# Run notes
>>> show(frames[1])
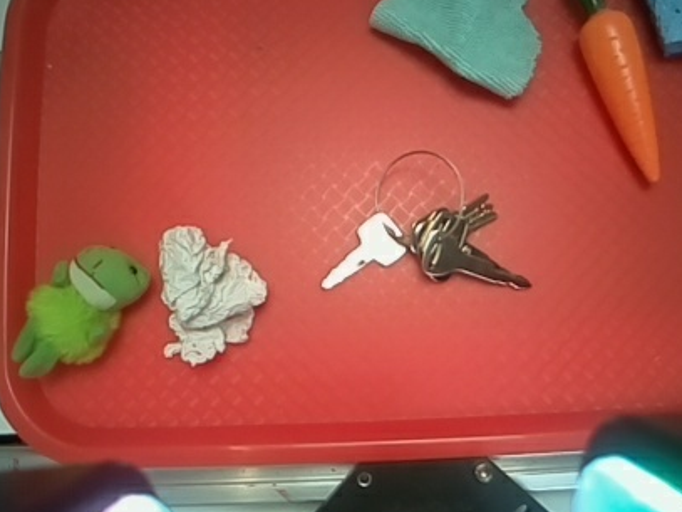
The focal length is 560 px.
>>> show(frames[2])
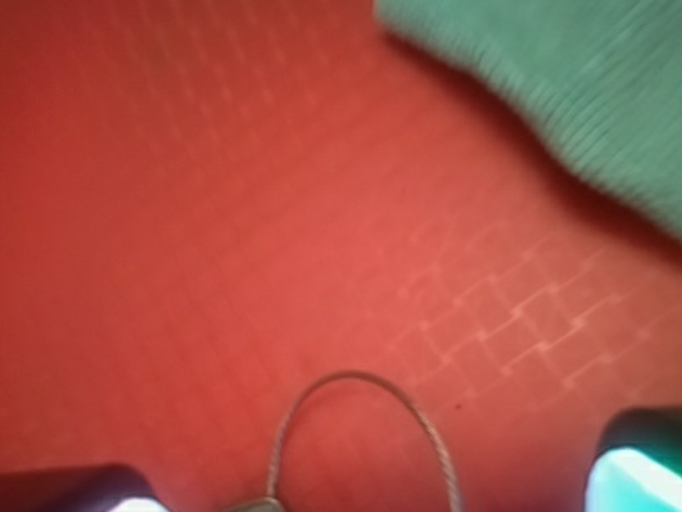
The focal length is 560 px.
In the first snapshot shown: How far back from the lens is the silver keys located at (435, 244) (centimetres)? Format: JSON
{"result_cm": 28.9}
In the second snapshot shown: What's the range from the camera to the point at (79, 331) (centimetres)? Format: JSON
{"result_cm": 13.7}
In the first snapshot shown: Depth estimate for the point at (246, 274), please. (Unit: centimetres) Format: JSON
{"result_cm": 29.0}
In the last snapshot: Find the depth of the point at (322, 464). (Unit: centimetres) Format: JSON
{"result_cm": 10.8}
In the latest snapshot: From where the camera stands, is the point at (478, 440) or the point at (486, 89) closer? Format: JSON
{"result": "point at (478, 440)"}
